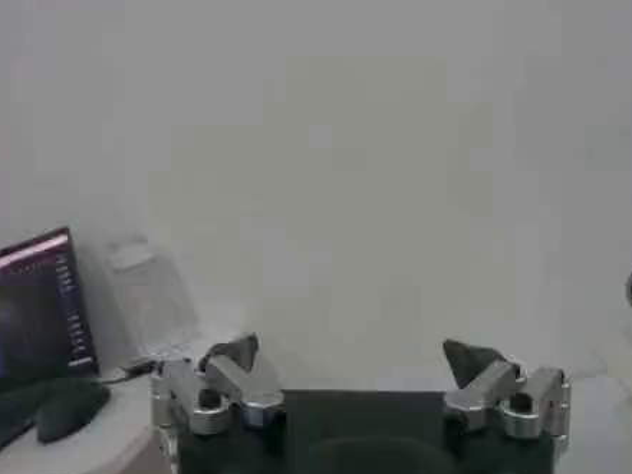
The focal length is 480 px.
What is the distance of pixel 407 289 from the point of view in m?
0.730

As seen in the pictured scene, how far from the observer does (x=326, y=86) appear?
70.7cm

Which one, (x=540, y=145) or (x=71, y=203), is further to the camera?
(x=71, y=203)

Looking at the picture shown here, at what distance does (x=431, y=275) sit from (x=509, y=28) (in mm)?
361

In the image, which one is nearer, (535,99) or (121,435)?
(121,435)

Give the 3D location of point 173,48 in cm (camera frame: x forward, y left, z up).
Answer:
(75.9, 22.9, 30.3)

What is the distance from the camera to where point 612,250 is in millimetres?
643

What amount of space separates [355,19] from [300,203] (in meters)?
0.283

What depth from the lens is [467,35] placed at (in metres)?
0.639

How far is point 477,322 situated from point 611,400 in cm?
19.4

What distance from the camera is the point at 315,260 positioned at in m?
0.759

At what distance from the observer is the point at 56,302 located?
836mm

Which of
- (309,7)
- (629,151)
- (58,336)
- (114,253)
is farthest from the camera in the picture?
(58,336)

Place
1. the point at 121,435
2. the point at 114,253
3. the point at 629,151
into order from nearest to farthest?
the point at 121,435
the point at 629,151
the point at 114,253

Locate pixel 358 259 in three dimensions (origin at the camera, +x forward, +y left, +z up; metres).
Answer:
(0.741, -0.067, -0.035)

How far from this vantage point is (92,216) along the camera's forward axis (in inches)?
33.32

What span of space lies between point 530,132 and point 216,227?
0.503 metres

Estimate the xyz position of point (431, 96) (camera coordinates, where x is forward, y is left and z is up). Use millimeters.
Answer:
(669, -166, 200)

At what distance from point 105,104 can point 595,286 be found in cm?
82.1

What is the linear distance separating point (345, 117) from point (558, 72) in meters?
0.295

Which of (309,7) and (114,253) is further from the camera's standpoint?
(114,253)

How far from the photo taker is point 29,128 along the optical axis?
848 millimetres

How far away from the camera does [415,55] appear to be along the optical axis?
0.664 meters
